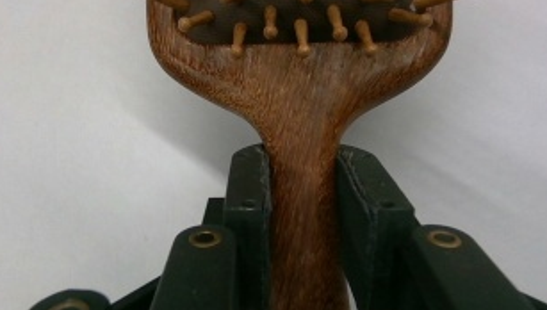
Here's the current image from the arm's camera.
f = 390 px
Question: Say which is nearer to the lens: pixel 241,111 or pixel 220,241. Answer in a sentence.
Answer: Pixel 220,241 is closest.

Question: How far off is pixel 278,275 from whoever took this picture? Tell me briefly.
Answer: Close to 82mm.

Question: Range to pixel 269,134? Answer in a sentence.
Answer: The camera is 87mm from pixel 269,134.

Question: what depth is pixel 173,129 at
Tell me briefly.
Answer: 144mm from the camera.

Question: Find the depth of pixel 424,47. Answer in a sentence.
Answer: The camera is 88mm from pixel 424,47.

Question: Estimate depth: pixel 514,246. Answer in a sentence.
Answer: It's roughly 131mm from the lens.

